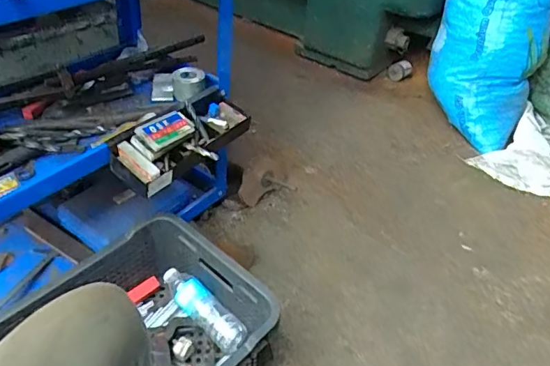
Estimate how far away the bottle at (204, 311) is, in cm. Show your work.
Opposite edges: (167, 270), (240, 346)
Real span ≈ 21.4 cm
Span in the image = sqrt((240 - 167)^2 + (346 - 270)^2) = 105 px
Focal length ≈ 470 px
Depth = focal length * real span / span in the image = 470 * 21.4 / 105 = 95.8 cm
